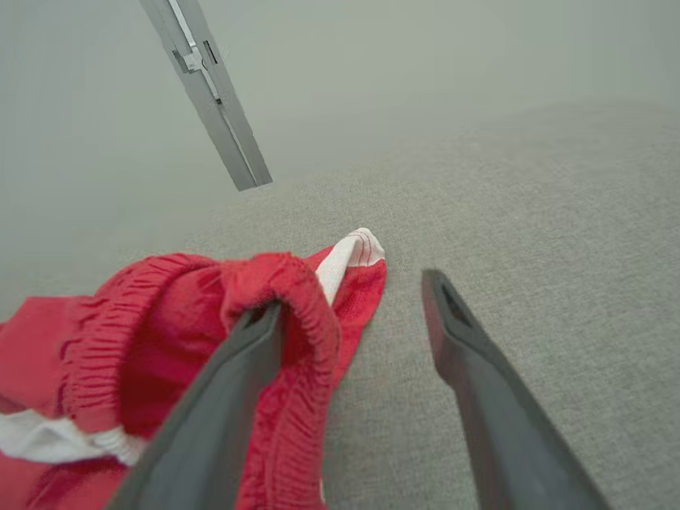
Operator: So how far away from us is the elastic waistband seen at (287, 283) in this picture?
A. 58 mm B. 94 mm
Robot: B. 94 mm
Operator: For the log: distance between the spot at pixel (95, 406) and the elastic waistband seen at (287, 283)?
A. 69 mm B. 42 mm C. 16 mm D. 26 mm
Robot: A. 69 mm
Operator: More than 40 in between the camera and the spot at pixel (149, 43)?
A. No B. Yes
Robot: A. No
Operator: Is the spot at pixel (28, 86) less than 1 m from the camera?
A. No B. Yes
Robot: B. Yes
